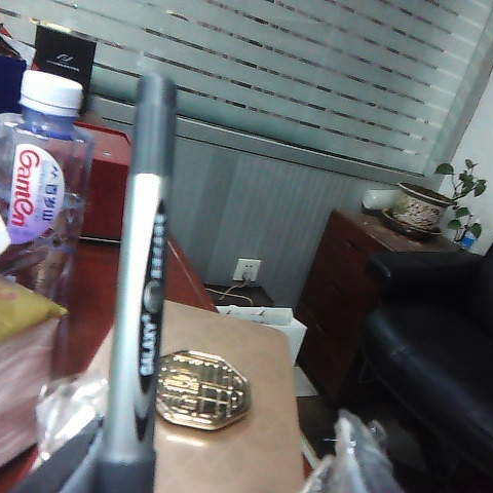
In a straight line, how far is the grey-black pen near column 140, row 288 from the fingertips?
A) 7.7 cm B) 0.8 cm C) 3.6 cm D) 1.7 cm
C)
